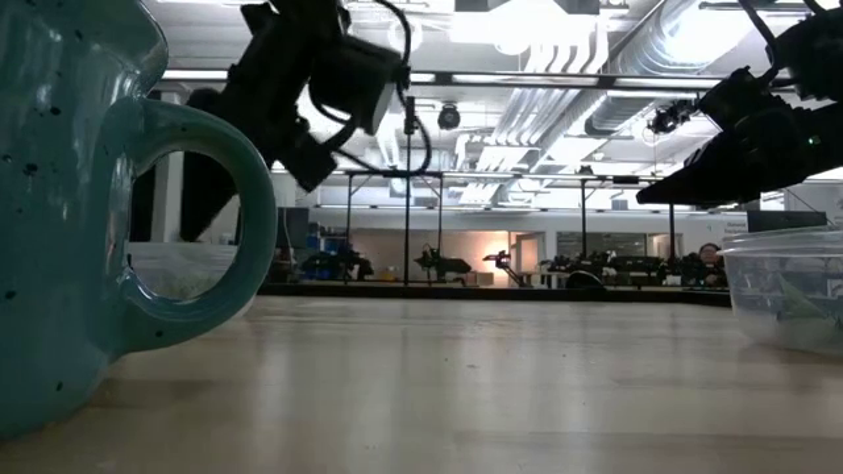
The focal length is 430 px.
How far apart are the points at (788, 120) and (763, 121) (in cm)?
1.6
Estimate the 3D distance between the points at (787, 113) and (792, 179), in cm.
4.9
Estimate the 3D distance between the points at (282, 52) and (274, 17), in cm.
3.3
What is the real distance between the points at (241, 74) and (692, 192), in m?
0.415
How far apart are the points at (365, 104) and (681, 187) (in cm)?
30.4
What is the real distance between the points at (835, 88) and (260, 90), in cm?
49.5
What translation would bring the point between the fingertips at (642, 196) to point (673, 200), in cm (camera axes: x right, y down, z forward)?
2.0, 0.6, -2.0
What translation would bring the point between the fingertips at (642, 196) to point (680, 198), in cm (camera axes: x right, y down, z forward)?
2.4, 0.3, -2.4
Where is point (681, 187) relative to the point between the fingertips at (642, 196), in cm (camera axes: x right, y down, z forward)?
2.5, -0.6, -2.5
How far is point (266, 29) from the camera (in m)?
0.366
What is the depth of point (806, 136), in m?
0.368
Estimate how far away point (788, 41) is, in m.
0.391
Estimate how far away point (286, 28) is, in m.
0.367
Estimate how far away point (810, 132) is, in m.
0.368
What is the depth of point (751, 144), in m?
0.363
